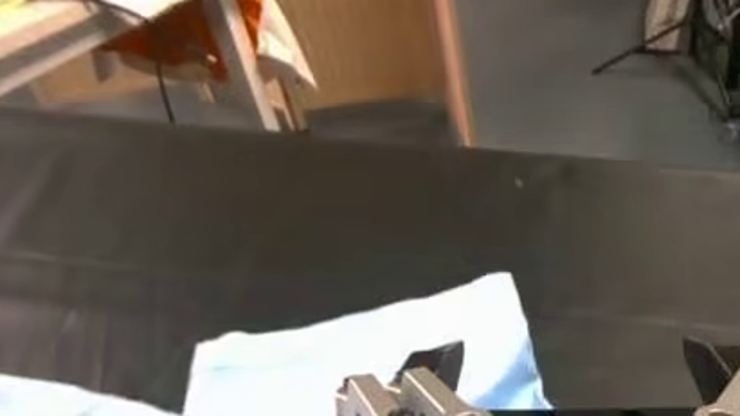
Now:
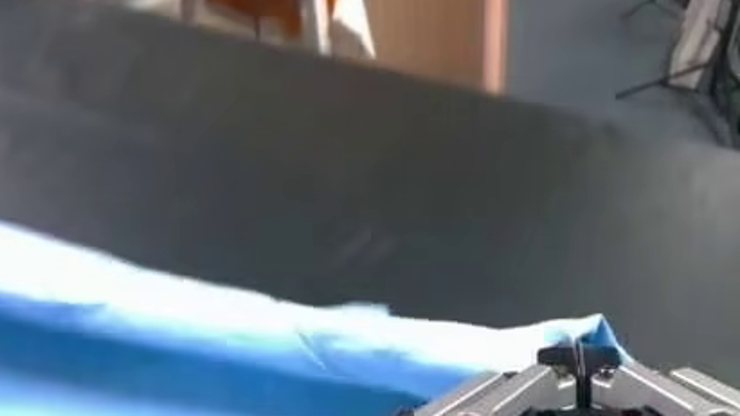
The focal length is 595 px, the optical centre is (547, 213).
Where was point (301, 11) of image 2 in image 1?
[220, 50]
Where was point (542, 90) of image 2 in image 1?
[515, 79]
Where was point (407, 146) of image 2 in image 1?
[299, 254]
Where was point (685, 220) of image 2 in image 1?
[686, 305]
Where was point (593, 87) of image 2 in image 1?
[567, 66]
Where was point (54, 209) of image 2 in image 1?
out of view
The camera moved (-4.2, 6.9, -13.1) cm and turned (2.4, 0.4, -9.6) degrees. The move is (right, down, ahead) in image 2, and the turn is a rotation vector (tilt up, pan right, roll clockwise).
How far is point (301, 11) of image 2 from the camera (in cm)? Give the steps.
In image 1: (220, 50)
Lens distortion: small
Corrected for the turn = (220, 50) rotated by (-2.4, -0.4, 9.6) degrees = (248, 24)
Disparity in x = 248 - 301 = -53 px
Pixels from centre = 248 - 547 = -299 px
Depth = (focal length * move right - pixels from centre * move ahead) / disparity = (595 * (-4.2) - (-299) * (-13.1)) / (-53) = (-2499 - 3916.9) / (-53) = -6415.9 / (-53) = 121.1 cm
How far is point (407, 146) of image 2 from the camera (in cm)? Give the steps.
In image 1: (299, 254)
Lens distortion: small
Corrected for the turn = (299, 254) rotated by (-2.4, -0.4, 9.6) degrees = (288, 237)
Disparity in x = 288 - 407 = -119 px
Pixels from centre = 288 - 547 = -259 px
Depth = (focal length * move right - pixels from centre * move ahead) / disparity = (595 * (-4.2) - (-259) * (-13.1)) / (-119) = (-2499 - 3392.9) / (-119) = -5891.9 / (-119) = 49.5 cm
